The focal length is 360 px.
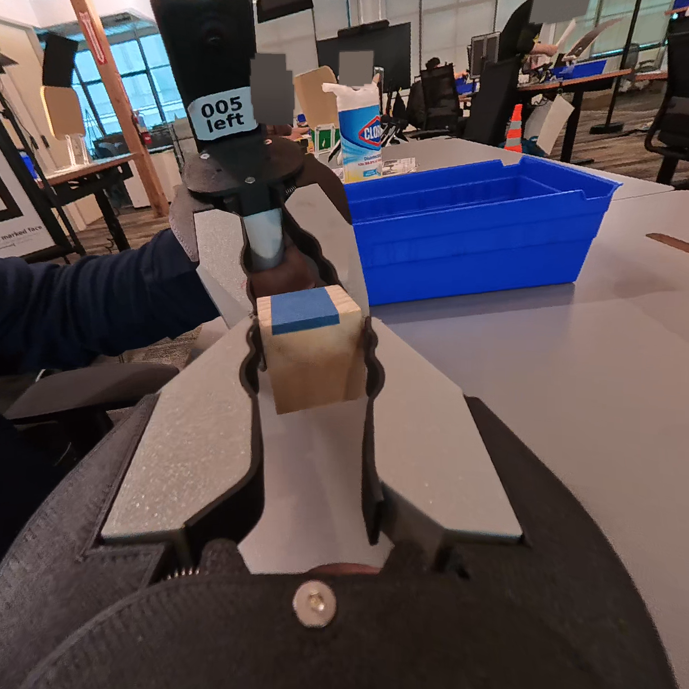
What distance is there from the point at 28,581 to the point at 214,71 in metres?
0.225

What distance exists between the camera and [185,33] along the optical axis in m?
0.165

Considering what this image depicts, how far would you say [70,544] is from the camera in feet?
0.181

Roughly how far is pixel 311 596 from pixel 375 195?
567 millimetres

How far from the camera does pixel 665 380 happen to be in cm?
29.2

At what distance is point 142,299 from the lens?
343mm

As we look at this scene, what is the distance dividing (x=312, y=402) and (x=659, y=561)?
190 millimetres

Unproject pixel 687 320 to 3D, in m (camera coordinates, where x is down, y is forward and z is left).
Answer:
(-0.021, 0.351, -0.299)

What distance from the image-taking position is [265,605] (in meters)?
0.048

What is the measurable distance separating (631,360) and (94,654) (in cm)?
37.6

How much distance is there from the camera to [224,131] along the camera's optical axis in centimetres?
22.2

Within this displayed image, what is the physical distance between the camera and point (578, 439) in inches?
9.99

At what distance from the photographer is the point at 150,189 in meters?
4.525

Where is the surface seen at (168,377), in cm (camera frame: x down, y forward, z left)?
(4.4, 47.7, 24.7)

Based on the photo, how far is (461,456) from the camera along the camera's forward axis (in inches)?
3.11

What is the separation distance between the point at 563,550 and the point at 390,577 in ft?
0.098

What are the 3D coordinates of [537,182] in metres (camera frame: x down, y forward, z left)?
(-0.211, 0.502, -0.244)

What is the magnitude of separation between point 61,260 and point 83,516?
230.7cm
